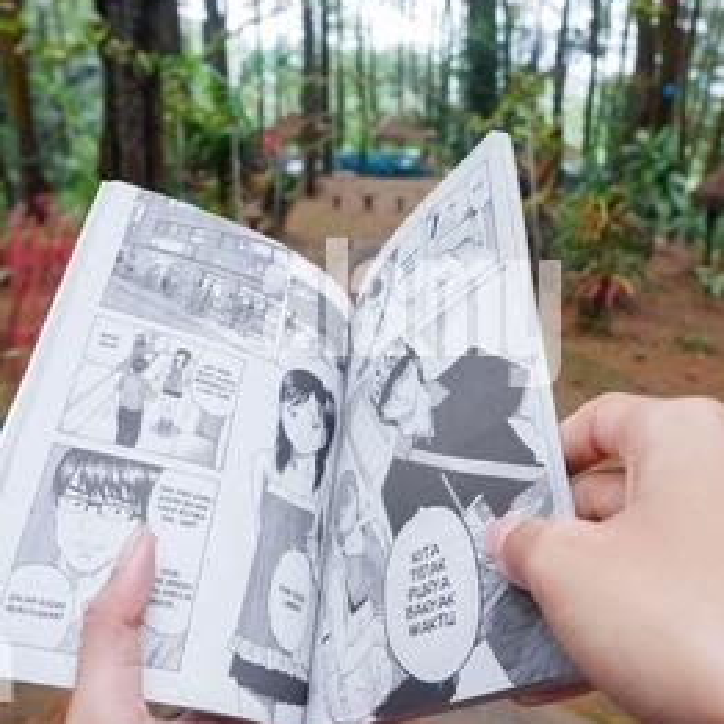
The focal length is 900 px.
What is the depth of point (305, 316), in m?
0.32
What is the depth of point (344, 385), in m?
0.32
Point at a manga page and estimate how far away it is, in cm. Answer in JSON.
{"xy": [440, 465], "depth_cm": 26.2}
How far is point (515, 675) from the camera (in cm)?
22.8
